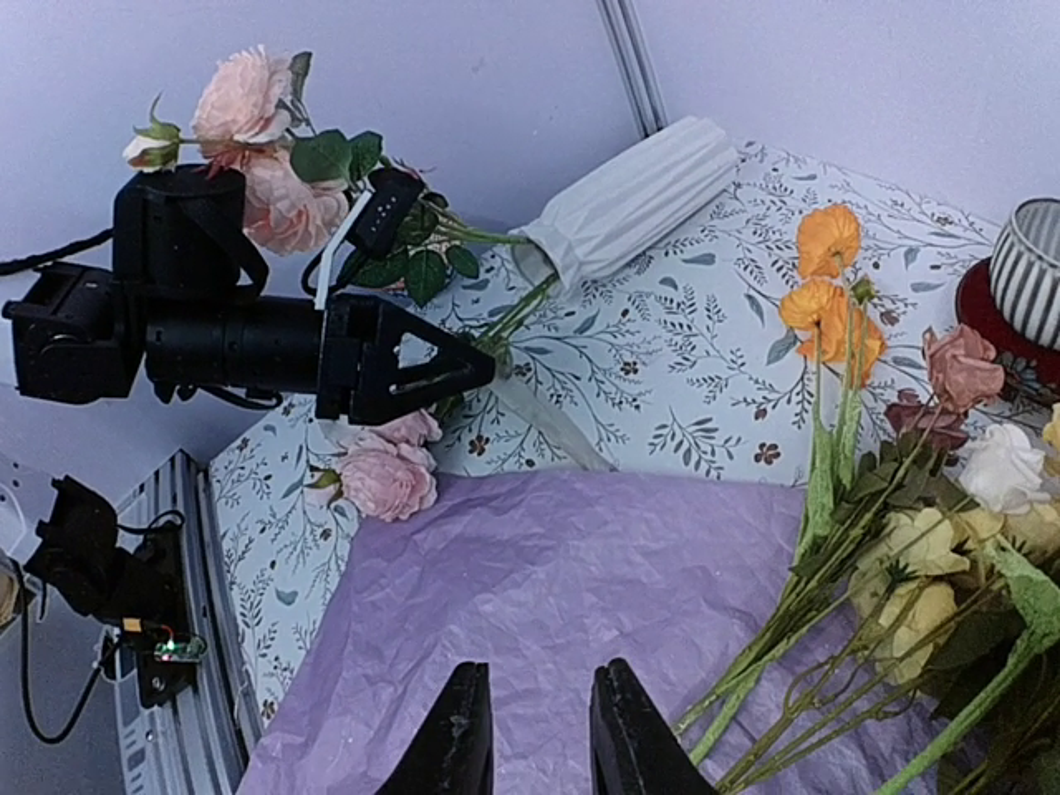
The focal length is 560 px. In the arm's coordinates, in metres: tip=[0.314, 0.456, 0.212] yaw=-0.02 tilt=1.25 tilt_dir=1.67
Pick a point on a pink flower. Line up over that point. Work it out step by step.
Pink flower: pixel (292, 216)
Spot straight below the gripper: (682, 771)
Gap right in the image ≈ -0.128 m
Gap up in the image ≈ 0.235 m
Image right, in the arm's axes = (cos(yaw), sin(yaw)) = (cos(-0.02), sin(-0.02)) = (1.000, -0.020)
Image up, in the arm's axes = (-sin(yaw), cos(yaw)) = (0.020, 1.000)
Move = gap right × image right + gap up × image up = -0.128 × (1.000, -0.020) + 0.235 × (0.020, 1.000) = (-0.123, 0.238) m
New position = tip + move = (0.314, 0.456) + (-0.123, 0.238) = (0.191, 0.694) m
Distance to move = √((-0.123)² + 0.238²) = 0.268 m
Lined up to begin with (within 0.02 m)? 0.268 ≥ 0.02, so no
